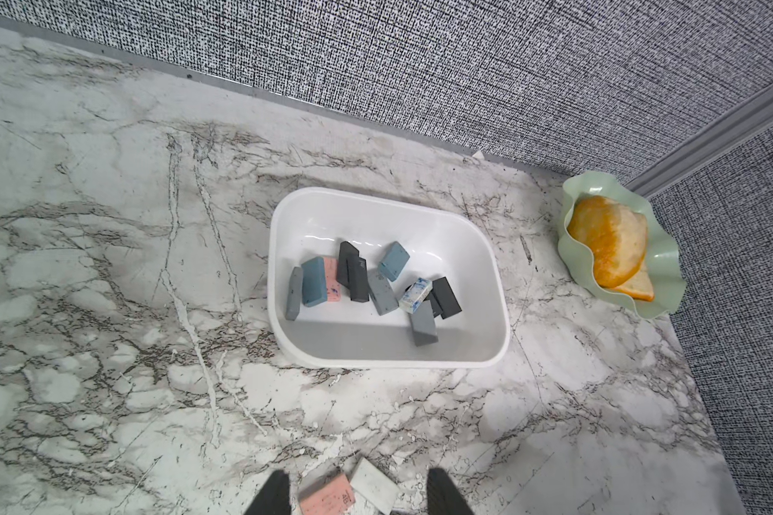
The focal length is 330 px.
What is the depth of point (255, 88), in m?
0.415
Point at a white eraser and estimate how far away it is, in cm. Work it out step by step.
Pixel: (370, 482)
Endpoints: (354, 470), (394, 503)
Size in the image = sqrt((394 - 354)^2 + (503 - 470)^2) = 52 px
True size: about 4.5 cm
Distance = focal length * true size / size in the image = 330 * 4.5 / 52 = 28.6 cm
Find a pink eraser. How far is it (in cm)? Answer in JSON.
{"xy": [327, 503], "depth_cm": 27.6}
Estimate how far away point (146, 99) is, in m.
0.354
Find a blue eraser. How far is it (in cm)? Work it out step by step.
Pixel: (314, 270)
Endpoints: (312, 258), (315, 305)
Size in the image = sqrt((315 - 312)^2 + (305 - 258)^2) = 47 px
True size: about 4.5 cm
Distance = focal length * true size / size in the image = 330 * 4.5 / 47 = 31.6 cm
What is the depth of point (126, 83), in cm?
35.2
